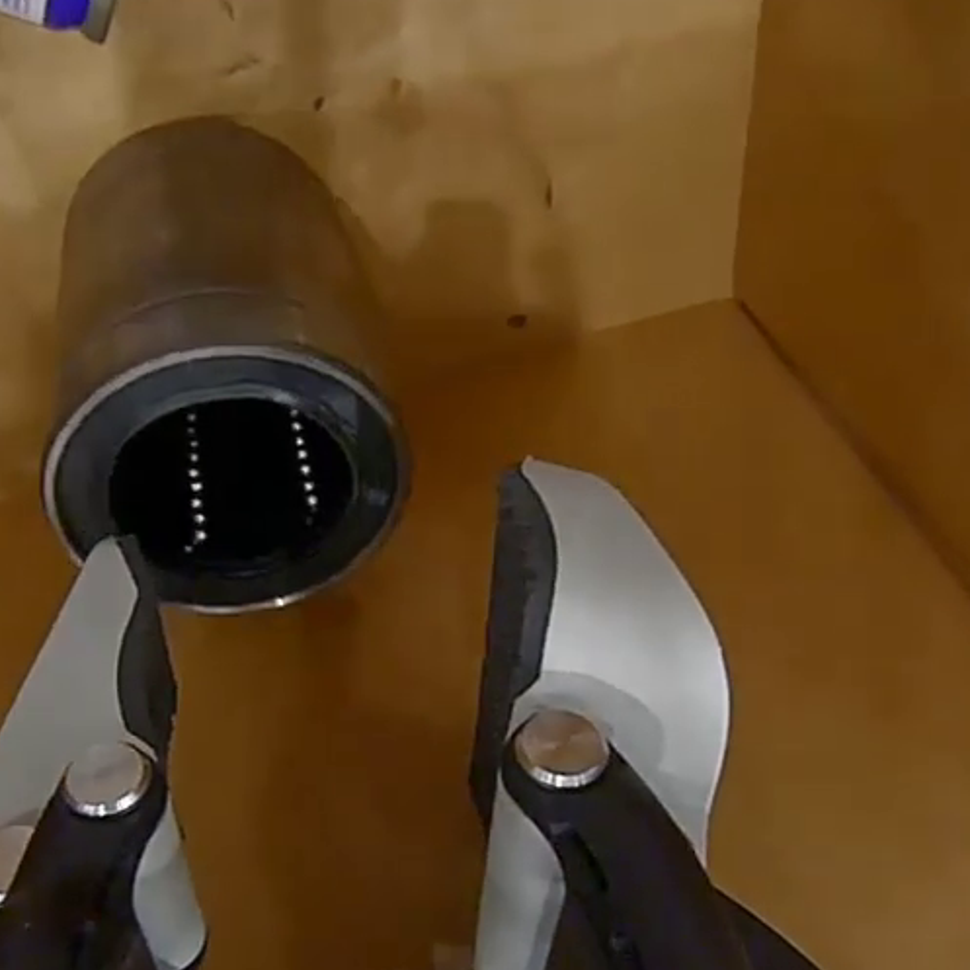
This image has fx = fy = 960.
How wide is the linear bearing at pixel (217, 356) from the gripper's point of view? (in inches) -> 1.9
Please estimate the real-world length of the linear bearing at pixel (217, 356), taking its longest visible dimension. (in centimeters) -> 8.2
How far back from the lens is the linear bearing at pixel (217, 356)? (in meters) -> 0.127
